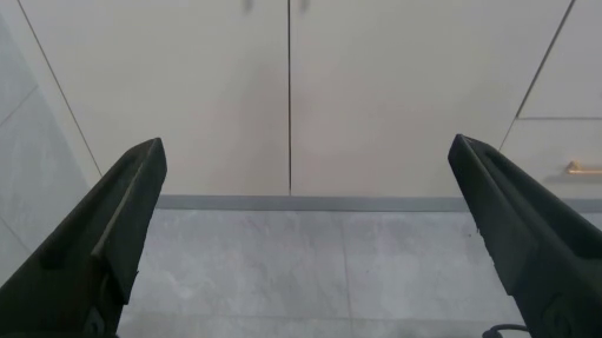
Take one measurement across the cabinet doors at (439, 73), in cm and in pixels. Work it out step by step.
Actual size ≈ 42.5 cm
Opposite edges: (291, 73), (534, 73)
Size in the image = 534 - 291 = 243 px
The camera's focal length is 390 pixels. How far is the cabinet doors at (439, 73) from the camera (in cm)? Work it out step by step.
Depth = focal length * actual size / size in the image = 390 * 42.5 / 243 = 68.2 cm
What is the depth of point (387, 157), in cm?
81.5
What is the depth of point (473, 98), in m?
0.70
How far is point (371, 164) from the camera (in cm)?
83.1
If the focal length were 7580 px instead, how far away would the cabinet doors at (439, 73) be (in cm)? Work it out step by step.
Depth = focal length * actual size / size in the image = 7580 * 42.5 / 243 = 1325.7 cm
